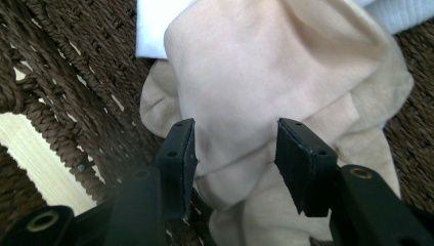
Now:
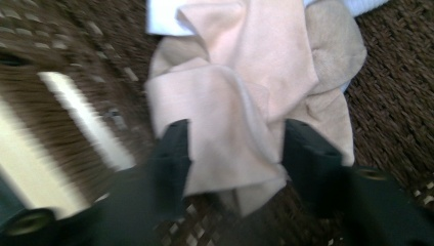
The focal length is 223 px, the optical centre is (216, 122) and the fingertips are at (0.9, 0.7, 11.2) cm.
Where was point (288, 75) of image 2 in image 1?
[319, 112]
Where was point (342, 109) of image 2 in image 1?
[383, 152]
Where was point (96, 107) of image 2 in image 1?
[65, 156]
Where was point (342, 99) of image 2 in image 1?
[382, 140]
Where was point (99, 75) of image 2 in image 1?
[71, 112]
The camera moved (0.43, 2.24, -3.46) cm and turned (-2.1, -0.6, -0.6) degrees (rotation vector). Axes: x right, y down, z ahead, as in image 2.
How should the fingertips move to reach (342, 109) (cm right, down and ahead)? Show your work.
Same point in image 1: (383, 152)
Lens distortion: small
Without the rotation = (383, 152) rotated by (2.1, 0.6, 0.6) degrees = (386, 146)
Disparity in x = 386 - 342 = 44 px
Pixels from centre = 386 - 216 = 170 px
Depth = (focal length * move right - pixels from centre * move ahead) / disparity = (223 * 0.43 - 170 * (-3.46)) / 44 = (95.89 - (-588.2)) / 44 = 684.09 / 44 = 15.5 cm
Right of the camera = (x - centre x) * depth / focal length = (342 - 216) * 15.5 / 223 = 8.8 cm
Down from the camera = (y - centre y) * depth / focal length = (109 - 122) * 15.5 / 223 = -0.9 cm
From the fingertips = (right, down, depth) - fingertips = (8.8, -0.9, 15.5) - (0.9, 0.7, 11.2) = (7.9, -1.6, 4.3) cm
Between the fingers? no
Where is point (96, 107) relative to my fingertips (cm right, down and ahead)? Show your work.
Same point in image 1: (65, 156)
Lens distortion: small
Without the rotation = (65, 156) rotated by (2.1, 0.6, 0.6) degrees = (69, 146)
Disparity in y = 146 - 107 = 39 px
Pixels from centre = 146 - 122 = 24 px
Depth = (focal length * move down - pixels from centre * move ahead) / disparity = (223 * 2.24 - 24 * (-3.46)) / 39 = (499.52 - (-83.04)) / 39 = 582.56 / 39 = 14.9 cm
Right of the camera = (x - centre x) * depth / focal length = (96 - 216) * 14.9 / 223 = -8.0 cm
Down from the camera = (y - centre y) * depth / focal length = (107 - 122) * 14.9 / 223 = -1.0 cm
From the fingertips = (right, down, depth) - fingertips = (-8.0, -1.0, 14.9) - (0.9, 0.7, 11.2) = (-8.9, -1.7, 3.7) cm
Between the fingers? no
